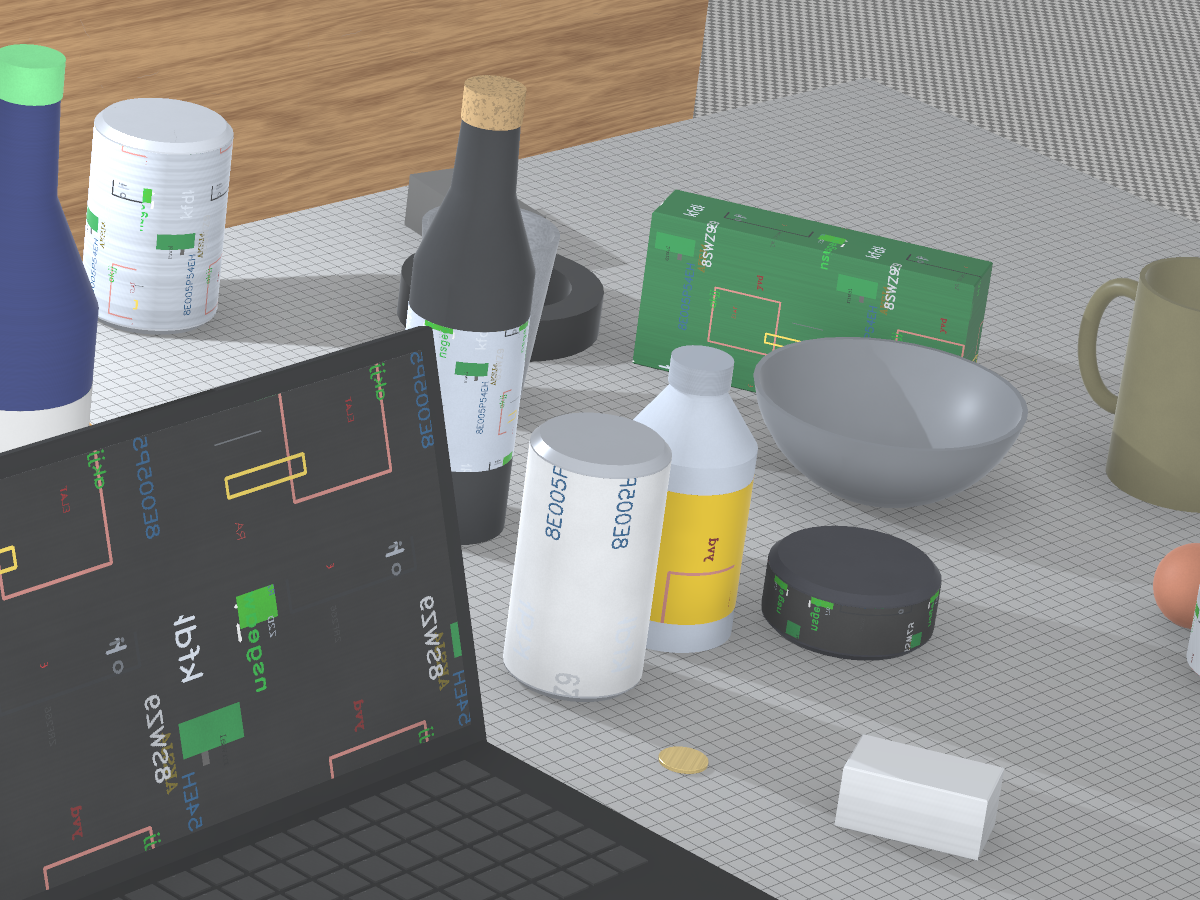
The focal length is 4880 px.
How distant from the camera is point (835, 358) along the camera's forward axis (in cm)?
258.2

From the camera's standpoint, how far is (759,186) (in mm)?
2919

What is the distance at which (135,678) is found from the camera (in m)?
2.046

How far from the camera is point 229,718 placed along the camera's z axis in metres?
2.087

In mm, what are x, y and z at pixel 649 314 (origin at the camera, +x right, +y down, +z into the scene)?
(27, -73, 2635)

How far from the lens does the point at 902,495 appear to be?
2.487 m

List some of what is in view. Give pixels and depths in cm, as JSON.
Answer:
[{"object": "bowl", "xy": [887, 418], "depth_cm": 258.3}, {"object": "bottle", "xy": [700, 502], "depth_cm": 230.1}]

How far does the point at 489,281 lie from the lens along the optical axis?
235.8cm

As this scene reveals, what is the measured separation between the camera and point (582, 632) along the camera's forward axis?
225.5cm

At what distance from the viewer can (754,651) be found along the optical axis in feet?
7.693

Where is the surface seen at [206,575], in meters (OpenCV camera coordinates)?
(-0.167, 0.053, 2.073)

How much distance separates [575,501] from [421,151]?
2.898 ft

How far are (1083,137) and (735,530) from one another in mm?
3298

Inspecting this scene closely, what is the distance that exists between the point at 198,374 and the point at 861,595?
0.423 m

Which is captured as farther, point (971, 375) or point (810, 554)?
point (971, 375)

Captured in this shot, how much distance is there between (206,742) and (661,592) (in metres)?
0.318

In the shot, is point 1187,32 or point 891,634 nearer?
point 891,634

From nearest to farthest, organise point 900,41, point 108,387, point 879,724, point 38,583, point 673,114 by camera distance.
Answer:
point 38,583 → point 879,724 → point 108,387 → point 673,114 → point 900,41
